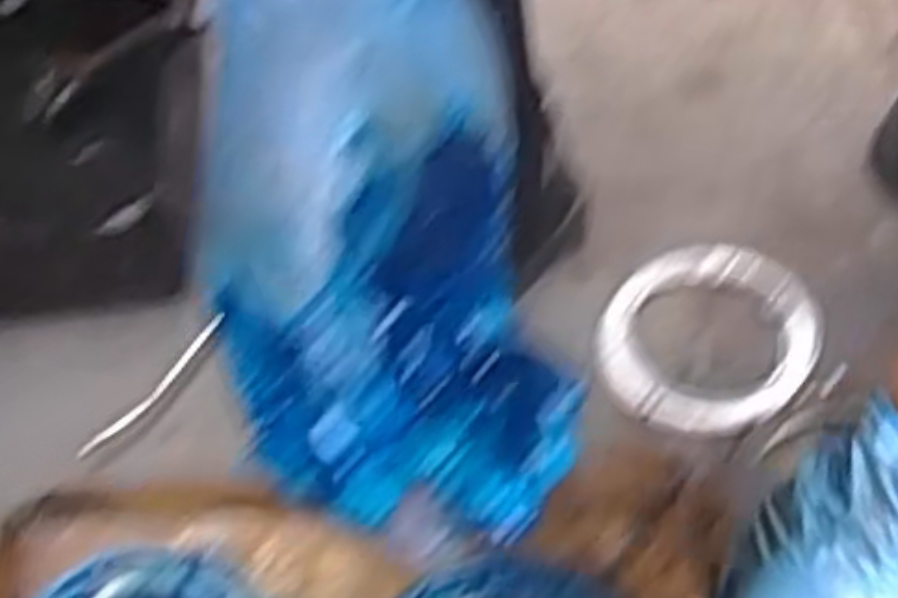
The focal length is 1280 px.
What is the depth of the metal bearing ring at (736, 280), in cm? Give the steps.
Edges: (591, 341), (824, 340)
True span ≈ 13.9 cm
Span in pixels = √((824 - 591)² + (341 - 340)²) = 233 px
Depth = focal length · true span / span in pixels = 1280 · 13.9 / 233 = 76.4 cm
